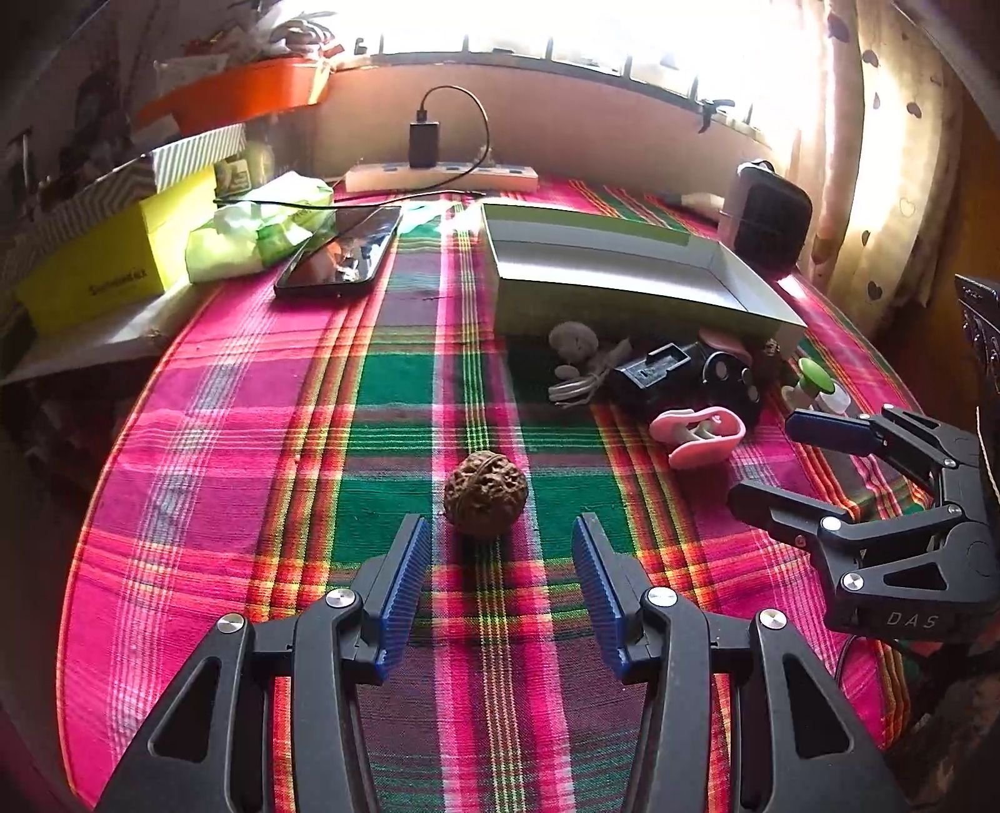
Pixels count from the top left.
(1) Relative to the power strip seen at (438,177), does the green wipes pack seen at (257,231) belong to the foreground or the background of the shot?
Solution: The foreground
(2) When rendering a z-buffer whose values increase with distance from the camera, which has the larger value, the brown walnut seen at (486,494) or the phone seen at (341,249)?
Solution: The phone
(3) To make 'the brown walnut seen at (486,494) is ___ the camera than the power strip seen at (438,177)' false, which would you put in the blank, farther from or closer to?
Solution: Farther from
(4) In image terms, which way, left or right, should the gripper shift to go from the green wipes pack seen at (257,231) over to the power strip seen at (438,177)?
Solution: Right
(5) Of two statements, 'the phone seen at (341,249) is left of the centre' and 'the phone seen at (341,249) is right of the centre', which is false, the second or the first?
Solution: The second
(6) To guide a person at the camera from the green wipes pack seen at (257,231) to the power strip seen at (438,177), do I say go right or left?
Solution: Right
